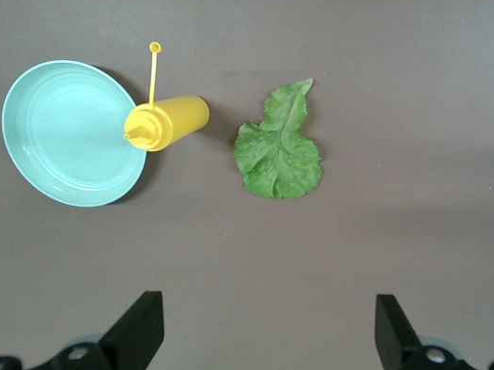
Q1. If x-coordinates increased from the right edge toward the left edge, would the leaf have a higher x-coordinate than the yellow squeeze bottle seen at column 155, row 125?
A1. No

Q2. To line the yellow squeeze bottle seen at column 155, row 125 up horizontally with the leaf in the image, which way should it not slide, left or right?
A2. Left

